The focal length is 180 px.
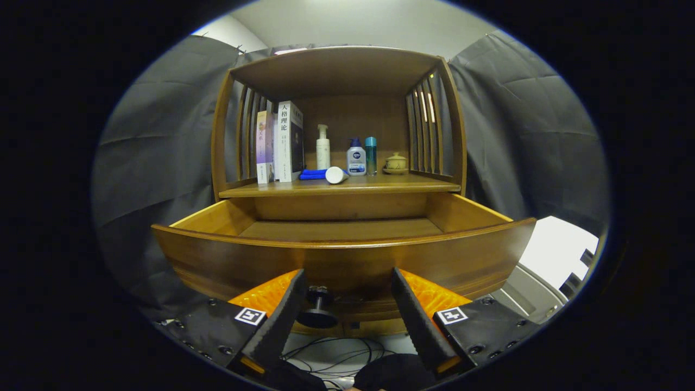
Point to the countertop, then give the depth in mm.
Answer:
(379, 186), 326 mm

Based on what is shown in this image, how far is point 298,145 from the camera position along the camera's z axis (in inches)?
20.78

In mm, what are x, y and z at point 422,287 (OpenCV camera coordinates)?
(50, 68, 106)

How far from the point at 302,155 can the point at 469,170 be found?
99.3 cm

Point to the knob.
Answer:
(318,306)

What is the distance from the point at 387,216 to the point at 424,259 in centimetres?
33.5

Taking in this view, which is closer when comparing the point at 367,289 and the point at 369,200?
the point at 367,289

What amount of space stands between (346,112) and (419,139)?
30.1 cm

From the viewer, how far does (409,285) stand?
108mm

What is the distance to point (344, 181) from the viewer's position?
0.438 m

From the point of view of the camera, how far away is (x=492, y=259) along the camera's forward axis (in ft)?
0.462

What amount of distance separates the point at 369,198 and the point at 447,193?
193 mm

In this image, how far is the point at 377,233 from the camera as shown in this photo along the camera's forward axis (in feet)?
1.257

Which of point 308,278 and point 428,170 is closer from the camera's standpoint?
point 308,278

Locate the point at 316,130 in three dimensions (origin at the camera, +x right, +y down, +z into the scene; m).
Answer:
(-0.133, -0.316, 0.613)

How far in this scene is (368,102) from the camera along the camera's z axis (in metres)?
0.591

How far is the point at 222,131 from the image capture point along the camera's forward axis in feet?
0.997

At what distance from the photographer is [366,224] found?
0.440 meters

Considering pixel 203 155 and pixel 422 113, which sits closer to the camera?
pixel 422 113
